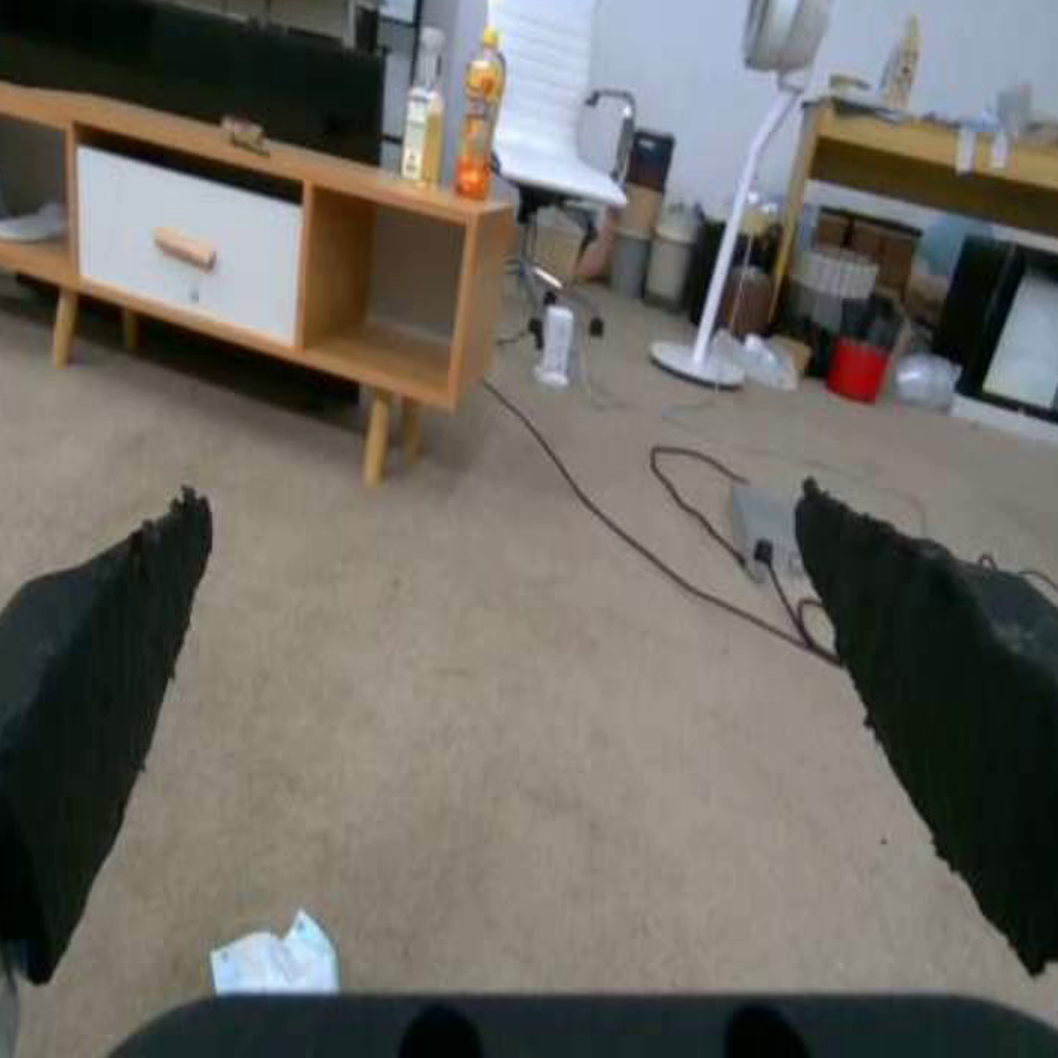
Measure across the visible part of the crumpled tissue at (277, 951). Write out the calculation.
True span: about 9.6 cm
Edges: (211, 953), (335, 951)
Apparent span = sqrt((335 - 211)^2 + (953 - 951)^2) = 124 px
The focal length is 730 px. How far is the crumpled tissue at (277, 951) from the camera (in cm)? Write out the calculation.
Depth = focal length * true span / apparent span = 730 * 9.6 / 124 = 56.5 cm
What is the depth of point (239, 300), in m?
1.29
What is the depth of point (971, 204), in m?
3.02
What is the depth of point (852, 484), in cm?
185.8
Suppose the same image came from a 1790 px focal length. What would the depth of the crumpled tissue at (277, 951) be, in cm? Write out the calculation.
Depth = focal length * true span / apparent span = 1790 * 9.6 / 124 = 138.6 cm
